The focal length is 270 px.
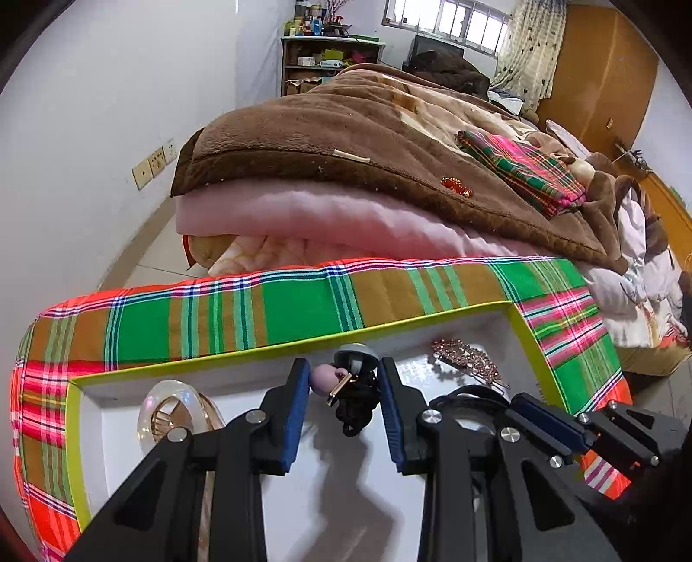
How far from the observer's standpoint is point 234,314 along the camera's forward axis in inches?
6.10

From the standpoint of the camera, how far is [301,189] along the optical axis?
0.252 m

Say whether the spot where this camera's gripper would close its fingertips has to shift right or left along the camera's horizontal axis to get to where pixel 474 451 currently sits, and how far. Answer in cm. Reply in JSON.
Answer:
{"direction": "right", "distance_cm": 4.0}

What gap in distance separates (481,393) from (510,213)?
0.310m

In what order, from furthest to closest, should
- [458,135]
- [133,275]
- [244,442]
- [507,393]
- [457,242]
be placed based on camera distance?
[133,275] > [458,135] > [457,242] > [507,393] > [244,442]

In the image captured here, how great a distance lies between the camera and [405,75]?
3.449 ft

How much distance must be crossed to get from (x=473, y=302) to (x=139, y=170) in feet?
3.414

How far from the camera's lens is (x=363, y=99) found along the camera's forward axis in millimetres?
389

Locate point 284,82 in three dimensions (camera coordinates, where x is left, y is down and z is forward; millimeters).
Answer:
(433, -1622, 1478)

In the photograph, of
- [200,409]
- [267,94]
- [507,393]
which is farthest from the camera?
[267,94]

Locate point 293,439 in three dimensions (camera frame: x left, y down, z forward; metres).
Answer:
(0.016, 0.045, 0.076)

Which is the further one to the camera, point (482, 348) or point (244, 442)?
point (482, 348)

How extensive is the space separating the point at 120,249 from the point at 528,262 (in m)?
1.055

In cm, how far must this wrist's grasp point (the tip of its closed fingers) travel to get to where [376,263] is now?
8.6

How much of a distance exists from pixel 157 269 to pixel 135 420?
858mm

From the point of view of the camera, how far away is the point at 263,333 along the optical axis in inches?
5.93

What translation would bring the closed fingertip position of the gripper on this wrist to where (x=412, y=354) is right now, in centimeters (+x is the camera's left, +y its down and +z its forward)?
(-4.2, -0.1, 2.3)

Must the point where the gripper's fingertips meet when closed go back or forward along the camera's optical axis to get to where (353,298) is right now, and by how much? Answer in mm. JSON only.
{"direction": "forward", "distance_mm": 40}

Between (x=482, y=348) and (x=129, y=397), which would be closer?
(x=129, y=397)

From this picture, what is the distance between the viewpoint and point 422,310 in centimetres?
17.2

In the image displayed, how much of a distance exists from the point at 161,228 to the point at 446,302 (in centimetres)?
109.0

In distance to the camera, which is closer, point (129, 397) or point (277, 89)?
point (129, 397)

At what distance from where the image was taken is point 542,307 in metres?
0.190

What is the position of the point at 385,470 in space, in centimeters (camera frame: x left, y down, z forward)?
(-2.2, 8.9, 11.5)

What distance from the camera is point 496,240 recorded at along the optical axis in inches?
11.67

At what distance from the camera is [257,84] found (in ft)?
3.927

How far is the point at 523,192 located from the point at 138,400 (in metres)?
0.607
